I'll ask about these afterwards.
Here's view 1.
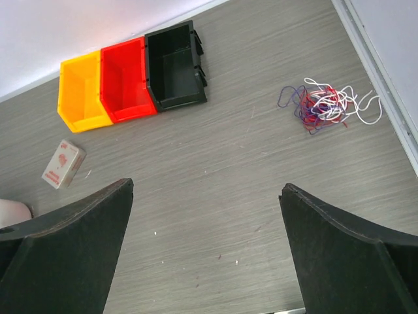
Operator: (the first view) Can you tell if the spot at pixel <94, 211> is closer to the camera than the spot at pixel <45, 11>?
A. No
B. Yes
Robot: B.
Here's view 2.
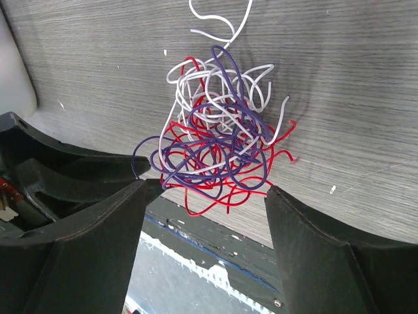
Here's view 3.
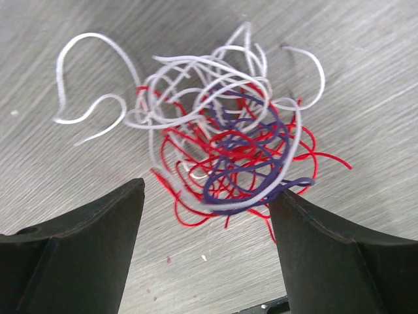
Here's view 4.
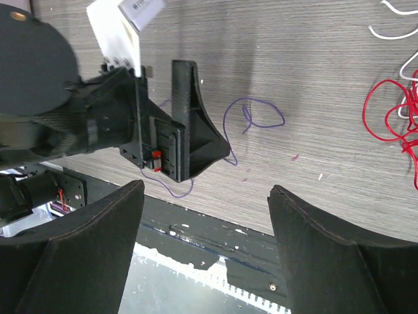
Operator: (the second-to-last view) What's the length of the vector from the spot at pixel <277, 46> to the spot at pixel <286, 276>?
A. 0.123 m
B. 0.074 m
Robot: A.
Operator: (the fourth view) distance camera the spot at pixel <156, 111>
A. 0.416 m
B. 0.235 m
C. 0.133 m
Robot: B.
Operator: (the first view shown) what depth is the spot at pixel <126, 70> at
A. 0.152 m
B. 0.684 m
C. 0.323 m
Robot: B.
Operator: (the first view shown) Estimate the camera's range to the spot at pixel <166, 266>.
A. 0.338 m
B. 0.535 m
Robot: B.
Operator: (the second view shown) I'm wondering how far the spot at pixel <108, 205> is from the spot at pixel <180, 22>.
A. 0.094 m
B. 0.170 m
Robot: B.
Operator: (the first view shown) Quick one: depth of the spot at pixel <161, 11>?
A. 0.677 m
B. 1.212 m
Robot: A.
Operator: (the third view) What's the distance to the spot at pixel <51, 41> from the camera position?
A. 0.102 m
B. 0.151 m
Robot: B.
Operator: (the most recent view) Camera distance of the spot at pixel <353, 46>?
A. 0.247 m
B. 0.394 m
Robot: A.
